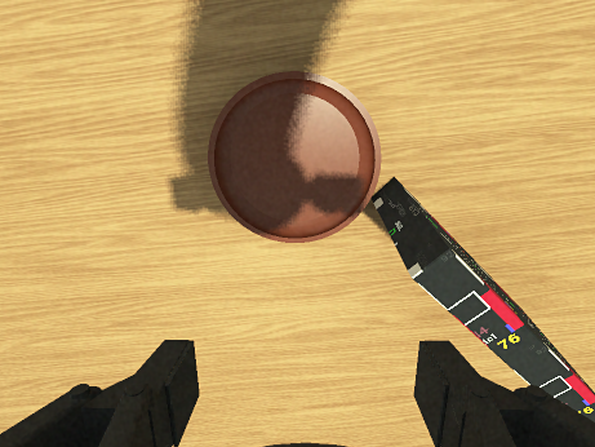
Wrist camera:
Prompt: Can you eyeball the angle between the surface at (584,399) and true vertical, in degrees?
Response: Around 89 degrees.

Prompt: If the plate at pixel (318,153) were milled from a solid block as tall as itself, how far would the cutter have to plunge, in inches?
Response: Around 0.5 inches.

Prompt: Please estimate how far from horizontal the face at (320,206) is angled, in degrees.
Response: Around 0 degrees.

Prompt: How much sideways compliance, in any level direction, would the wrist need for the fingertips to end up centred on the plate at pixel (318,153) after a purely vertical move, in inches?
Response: Around 0.7 inches.

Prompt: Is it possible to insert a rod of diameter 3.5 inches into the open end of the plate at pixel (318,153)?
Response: Yes.

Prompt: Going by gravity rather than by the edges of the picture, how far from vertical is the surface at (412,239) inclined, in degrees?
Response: Around 0 degrees.

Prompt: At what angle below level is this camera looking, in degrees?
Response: Around 65 degrees.

